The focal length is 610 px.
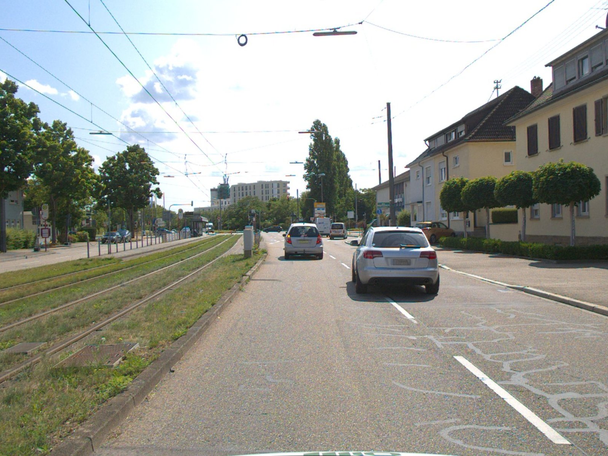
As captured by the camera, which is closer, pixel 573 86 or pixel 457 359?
pixel 457 359

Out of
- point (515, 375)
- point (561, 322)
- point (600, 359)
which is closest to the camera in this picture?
point (515, 375)

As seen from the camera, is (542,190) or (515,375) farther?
(542,190)

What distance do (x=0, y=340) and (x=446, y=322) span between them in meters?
6.63

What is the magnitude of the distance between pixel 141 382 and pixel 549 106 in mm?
27844

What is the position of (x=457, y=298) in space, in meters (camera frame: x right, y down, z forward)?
(3.21, 1.40, 12.78)

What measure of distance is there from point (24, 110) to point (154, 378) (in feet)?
141

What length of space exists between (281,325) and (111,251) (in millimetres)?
28447

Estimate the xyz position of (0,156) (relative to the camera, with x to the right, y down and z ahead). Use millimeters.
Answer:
(-20360, -4581, 41675)

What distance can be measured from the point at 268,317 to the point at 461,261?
560 inches

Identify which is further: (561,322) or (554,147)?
(554,147)

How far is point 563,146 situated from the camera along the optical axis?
92.3 feet

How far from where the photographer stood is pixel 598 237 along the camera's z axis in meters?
25.3

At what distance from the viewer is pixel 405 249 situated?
1263 cm

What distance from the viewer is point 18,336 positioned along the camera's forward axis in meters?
9.09

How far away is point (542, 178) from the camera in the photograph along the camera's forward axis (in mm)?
22712

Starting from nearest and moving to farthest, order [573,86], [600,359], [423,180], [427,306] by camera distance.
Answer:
[600,359] → [427,306] → [573,86] → [423,180]

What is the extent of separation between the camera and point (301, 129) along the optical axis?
1920 inches

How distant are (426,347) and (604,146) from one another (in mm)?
20456

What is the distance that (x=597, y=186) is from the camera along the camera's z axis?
72.7 ft

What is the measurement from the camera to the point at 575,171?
22.0m

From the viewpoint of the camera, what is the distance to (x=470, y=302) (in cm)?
1223

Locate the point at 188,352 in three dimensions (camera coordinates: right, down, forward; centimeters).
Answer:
(-135, 138, 721)
